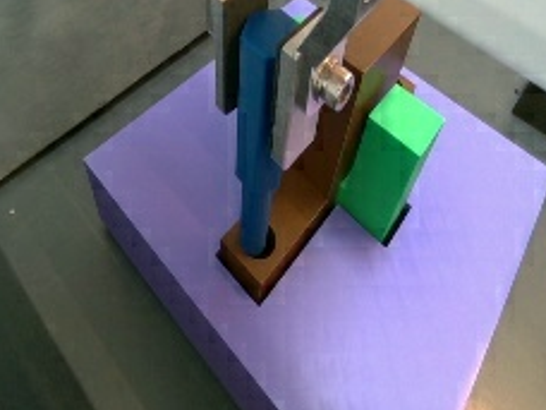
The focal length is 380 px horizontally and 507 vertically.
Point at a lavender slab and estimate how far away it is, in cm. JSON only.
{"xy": [360, 368], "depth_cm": 18.6}
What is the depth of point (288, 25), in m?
0.135
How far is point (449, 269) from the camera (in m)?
0.216
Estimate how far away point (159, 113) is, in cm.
26.4
